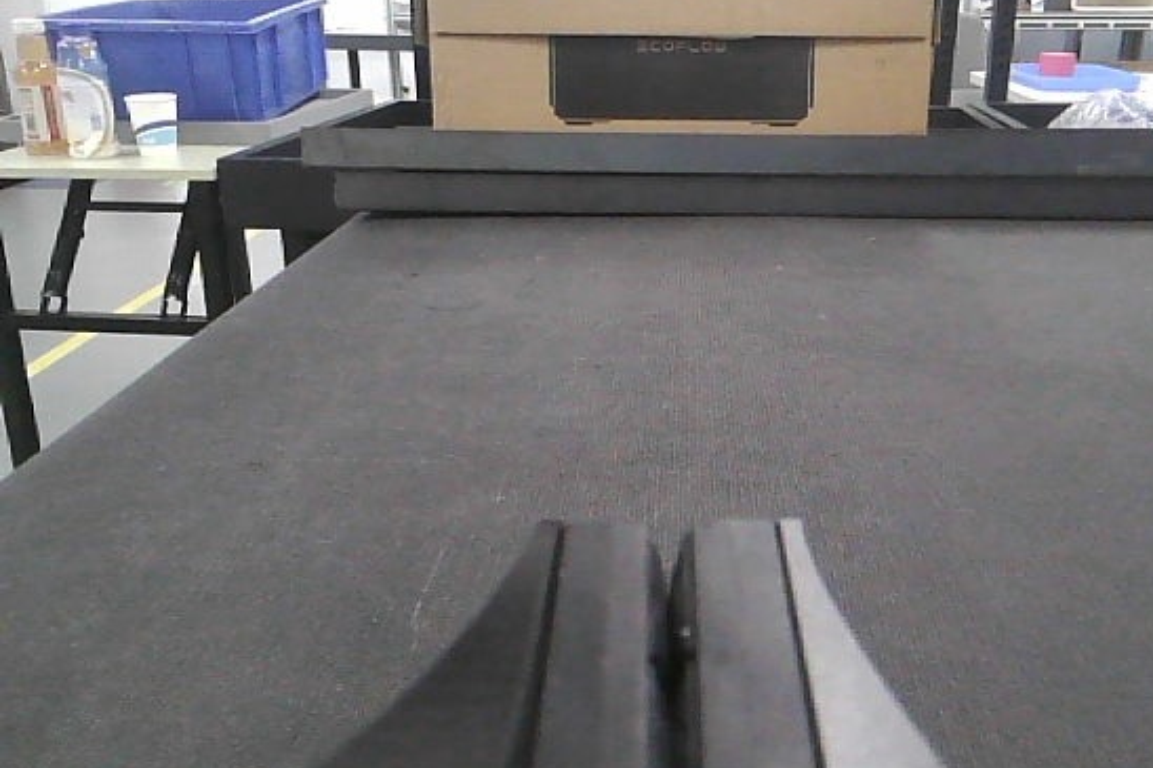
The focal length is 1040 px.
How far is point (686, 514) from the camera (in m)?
0.445
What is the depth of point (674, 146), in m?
0.966
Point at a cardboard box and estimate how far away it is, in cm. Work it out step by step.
Position in the image: (678, 5)
Edges: (427, 9), (932, 11)
Size in the image = √((932 - 427)² + (11 - 9)²) = 505 px
Physical size ≈ 46.7 cm
Distance = focal length × physical size / size in the image = 1040 × 46.7 / 505 = 96.2 cm
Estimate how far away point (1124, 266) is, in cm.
80.0
